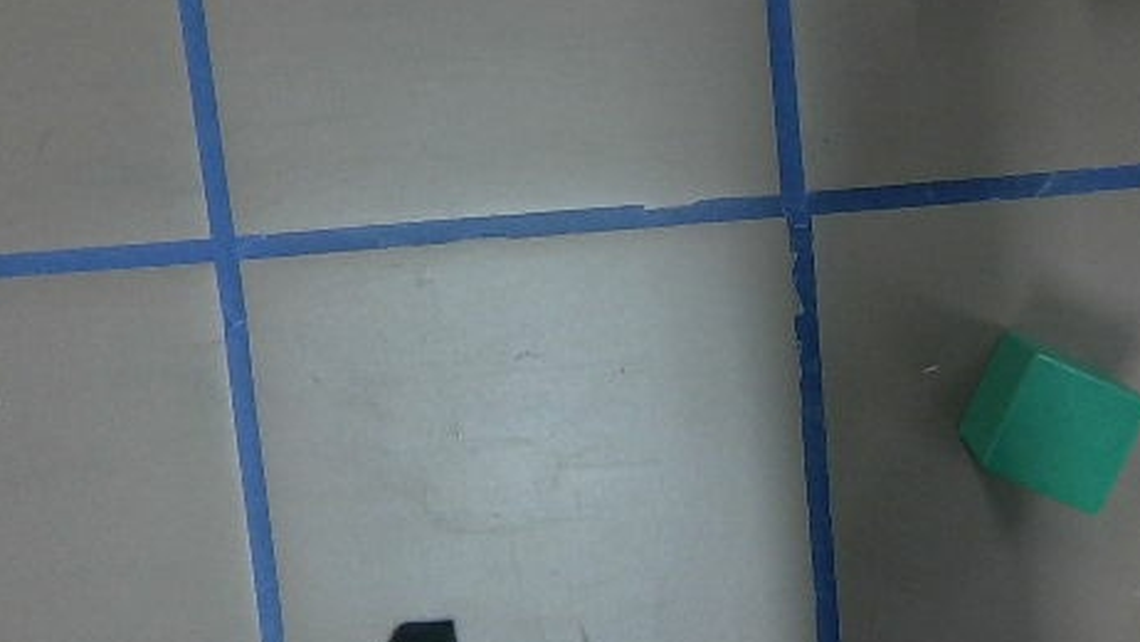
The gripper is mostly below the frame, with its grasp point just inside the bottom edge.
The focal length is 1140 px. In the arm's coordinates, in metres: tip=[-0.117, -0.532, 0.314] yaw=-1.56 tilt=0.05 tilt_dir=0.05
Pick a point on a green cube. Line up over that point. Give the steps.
Green cube: pixel (1057, 428)
Spot straight below the gripper: (747, 315)
Error right in the picture ≈ 0.116 m
Error up in the picture ≈ -0.038 m
Picture right, in the arm's axes = (cos(yaw), sin(yaw)) = (cos(-1.56), sin(-1.56)) = (0.011, -1.000)
Picture up, in the arm's axes = (-sin(yaw), cos(yaw)) = (1.000, 0.011)
Move = error right × picture right + error up × picture up = 0.116 × (0.011, -1.000) + (-0.038) × (1.000, 0.011) = (-0.037, -0.116) m
Goal = tip + move = (-0.117, -0.532) + (-0.037, -0.116) = (-0.154, -0.648) m
Length of the move = √((-0.037)² + (-0.116)²) = 0.122 m
Already lined up (within 0.02 m)? 0.122 ≥ 0.02, so no
